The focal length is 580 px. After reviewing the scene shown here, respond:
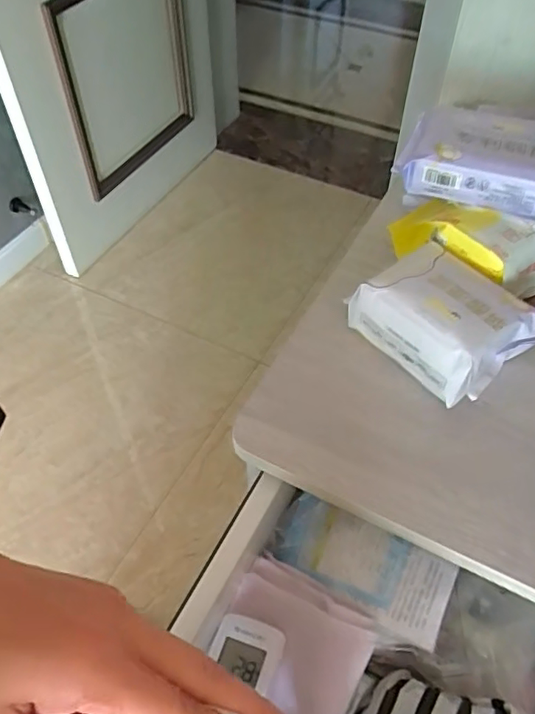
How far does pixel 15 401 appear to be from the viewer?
4.583ft

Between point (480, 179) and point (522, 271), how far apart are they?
0.08 m

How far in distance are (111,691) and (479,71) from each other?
0.69 meters

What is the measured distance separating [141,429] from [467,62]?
1022 mm

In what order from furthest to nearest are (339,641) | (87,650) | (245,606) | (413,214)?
(413,214)
(245,606)
(339,641)
(87,650)

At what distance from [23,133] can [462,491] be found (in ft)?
4.78

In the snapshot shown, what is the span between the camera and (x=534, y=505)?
0.40 meters

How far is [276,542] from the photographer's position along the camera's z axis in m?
0.48

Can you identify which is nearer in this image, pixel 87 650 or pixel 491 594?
pixel 87 650

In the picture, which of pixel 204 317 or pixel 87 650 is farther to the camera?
pixel 204 317

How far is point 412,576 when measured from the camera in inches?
16.93

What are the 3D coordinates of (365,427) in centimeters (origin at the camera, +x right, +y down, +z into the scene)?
(7.4, 5.3, 43.7)

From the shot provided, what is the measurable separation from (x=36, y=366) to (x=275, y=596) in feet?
4.09

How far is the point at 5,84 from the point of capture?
134.9 centimetres

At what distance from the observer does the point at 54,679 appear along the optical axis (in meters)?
0.19

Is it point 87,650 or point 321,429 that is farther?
point 321,429

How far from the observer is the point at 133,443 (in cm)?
135.1

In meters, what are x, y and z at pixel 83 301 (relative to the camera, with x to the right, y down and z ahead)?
(-0.526, -0.159, 1.642)

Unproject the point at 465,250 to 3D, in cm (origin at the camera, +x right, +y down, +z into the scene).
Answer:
(16.0, -8.6, 46.9)

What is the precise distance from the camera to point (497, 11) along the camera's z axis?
0.58 meters

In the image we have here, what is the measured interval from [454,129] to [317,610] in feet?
1.32

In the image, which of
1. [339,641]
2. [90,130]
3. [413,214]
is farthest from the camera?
[90,130]

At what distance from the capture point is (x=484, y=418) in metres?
0.44
